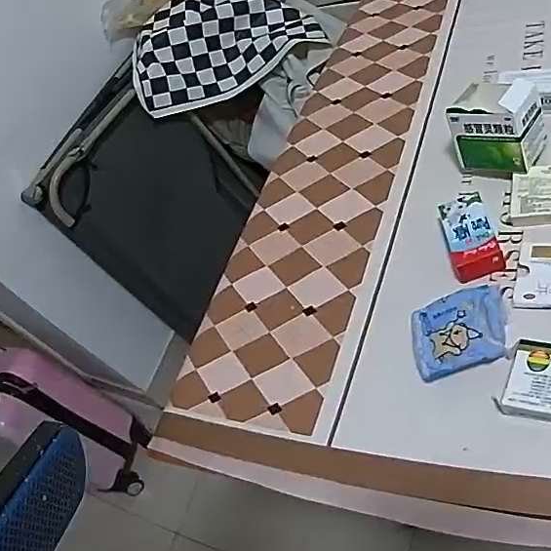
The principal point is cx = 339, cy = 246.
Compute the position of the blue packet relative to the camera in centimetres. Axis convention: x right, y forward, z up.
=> 10.6, 53.0, -7.2
